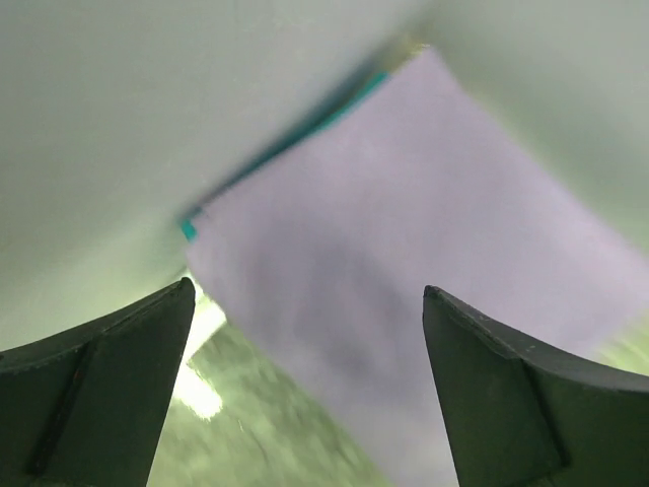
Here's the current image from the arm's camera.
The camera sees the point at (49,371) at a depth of 0.07 m.
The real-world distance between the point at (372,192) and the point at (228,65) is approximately 0.13 m.
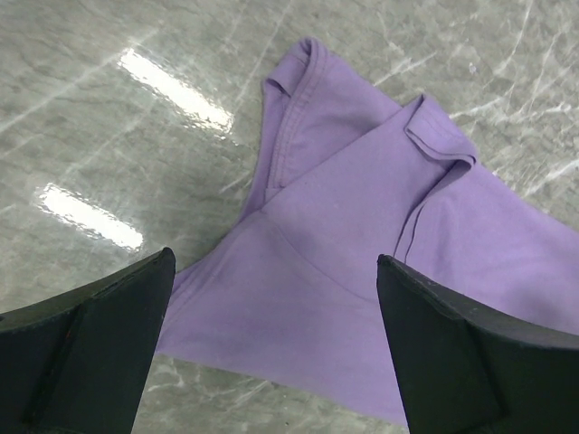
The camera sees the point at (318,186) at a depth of 0.24 m.
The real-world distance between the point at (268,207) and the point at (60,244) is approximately 0.13 m.
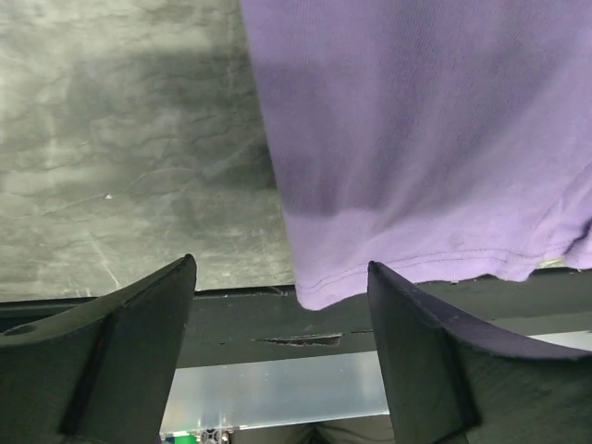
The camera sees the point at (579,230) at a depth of 0.17 m.
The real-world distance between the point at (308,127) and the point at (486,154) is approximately 0.07 m.
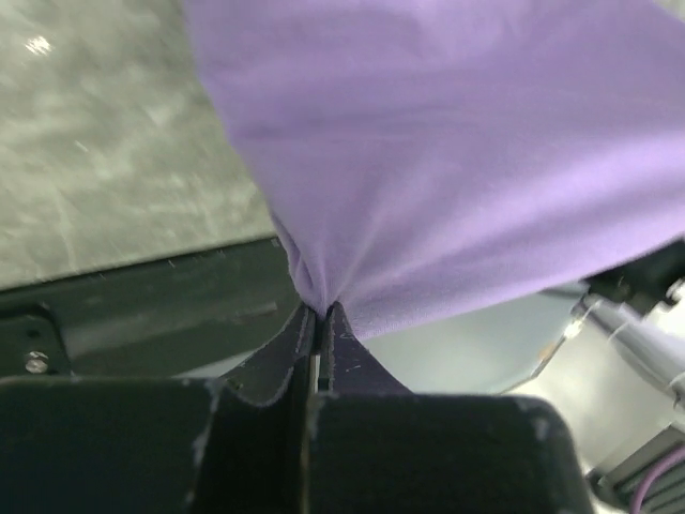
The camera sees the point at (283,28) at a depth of 0.21 m.
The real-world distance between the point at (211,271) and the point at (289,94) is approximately 0.14 m.
